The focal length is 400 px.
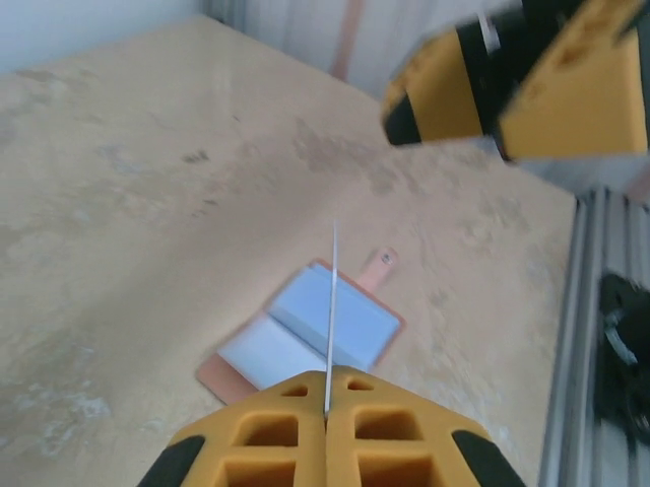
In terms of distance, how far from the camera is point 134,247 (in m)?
0.36

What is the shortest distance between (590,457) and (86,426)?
0.39m

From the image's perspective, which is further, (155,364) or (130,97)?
(130,97)

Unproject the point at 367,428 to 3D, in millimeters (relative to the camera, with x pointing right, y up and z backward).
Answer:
(8, -34, -72)

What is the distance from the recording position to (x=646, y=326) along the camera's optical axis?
361 millimetres

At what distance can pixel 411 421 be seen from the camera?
6.8 cm

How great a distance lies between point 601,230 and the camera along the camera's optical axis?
540mm

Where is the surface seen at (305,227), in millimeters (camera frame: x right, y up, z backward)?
(-17, 14, -423)

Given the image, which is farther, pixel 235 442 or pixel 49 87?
pixel 49 87

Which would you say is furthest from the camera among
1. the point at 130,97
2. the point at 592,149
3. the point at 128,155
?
the point at 130,97

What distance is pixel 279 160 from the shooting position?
1.599ft

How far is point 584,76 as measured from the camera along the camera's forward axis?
0.11m

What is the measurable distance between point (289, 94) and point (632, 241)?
527mm

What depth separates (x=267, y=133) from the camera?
51.9 centimetres

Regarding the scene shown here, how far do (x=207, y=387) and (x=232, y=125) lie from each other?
1.122 feet

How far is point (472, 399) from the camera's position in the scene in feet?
1.10

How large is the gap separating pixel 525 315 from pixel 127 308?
1.253ft

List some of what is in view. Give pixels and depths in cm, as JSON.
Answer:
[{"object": "card holder", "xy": [295, 340], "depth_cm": 32.3}]
